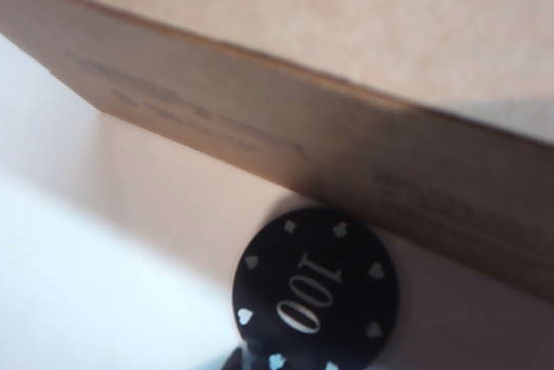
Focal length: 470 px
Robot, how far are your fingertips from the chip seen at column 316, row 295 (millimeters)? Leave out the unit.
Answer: 18
